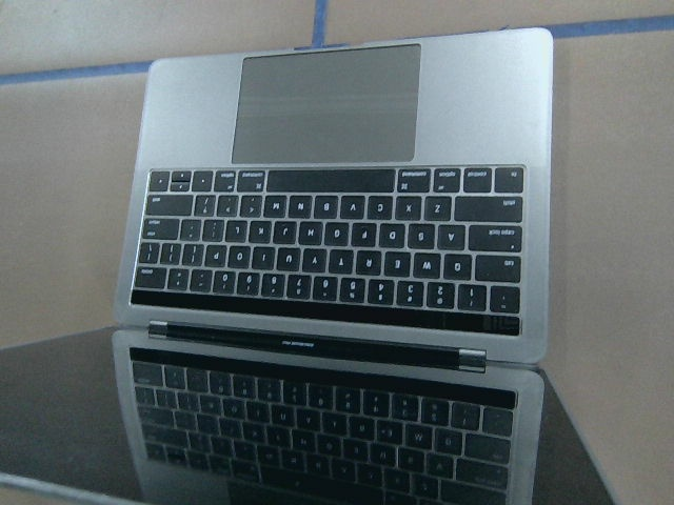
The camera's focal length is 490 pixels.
- Can you tell how far pixel (466, 149) is from the camera?
- 315 mm.
- ok so pixel (1, 136) and pixel (388, 163), which one is further away from the camera in this shot
- Pixel (1, 136).
- Not the pixel distance, the real one: how far is pixel (8, 199) from pixel (658, 79)?
- 509 mm.
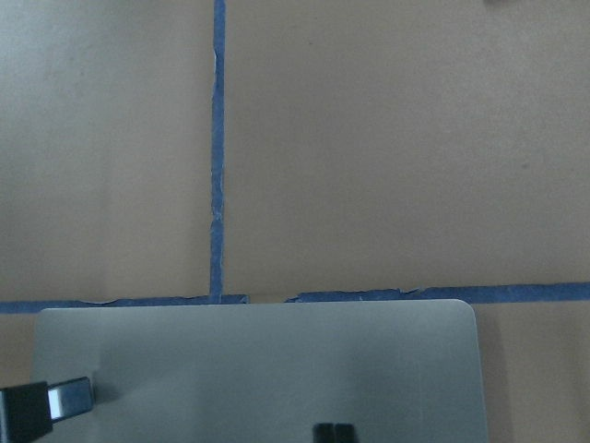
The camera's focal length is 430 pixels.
- Can you tell how far pixel (482, 296) is from the camera?
- 249 mm.
- ok so pixel (77, 290) and pixel (490, 58), which one is further away from the camera in this shot
- Pixel (77, 290).
- Not the pixel distance, the real one: how far is pixel (206, 311) from pixel (77, 290)?
- 116 mm.
